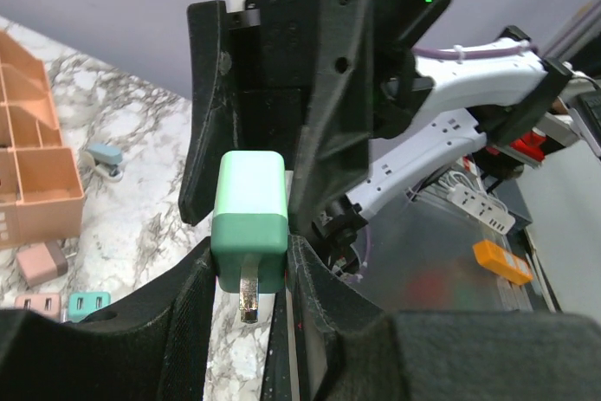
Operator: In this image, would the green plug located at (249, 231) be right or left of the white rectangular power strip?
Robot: Left
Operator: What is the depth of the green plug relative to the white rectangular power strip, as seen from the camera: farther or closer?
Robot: Closer
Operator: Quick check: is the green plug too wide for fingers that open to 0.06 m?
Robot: No
